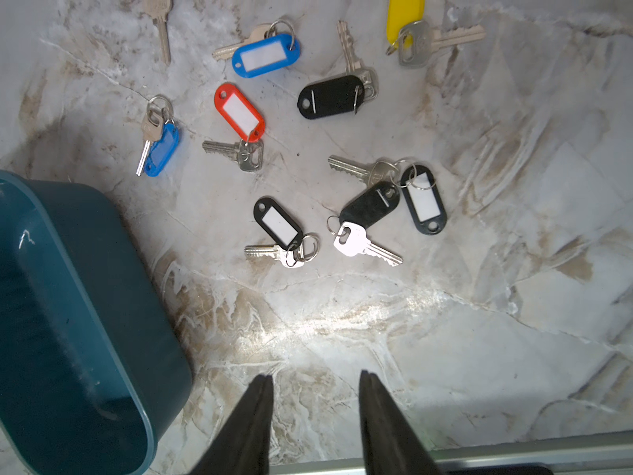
For the fingertips to be even with the orange-red tag at (x=234, y=106), the arm must advance 6.3 inches.
The move that takes the tool tip to the blue-tagged key at (x=273, y=53), in its own frame, is 1.3 inches to the left, 4.4 inches up and 6.2 inches forward.
In the gripper's frame, the black-tagged key at (x=366, y=210) sits relative to its pointing line, up or down, at 0.6 inches up.
Ignoring sideways offset, the black-tagged key at (x=366, y=210) is ahead of the fingertips along the tool axis by 4.8 inches.
Pointing the fingers straight at the orange-red tag at (x=234, y=106) calls for a shift of 2.6 inches to the left and 3.1 inches up.
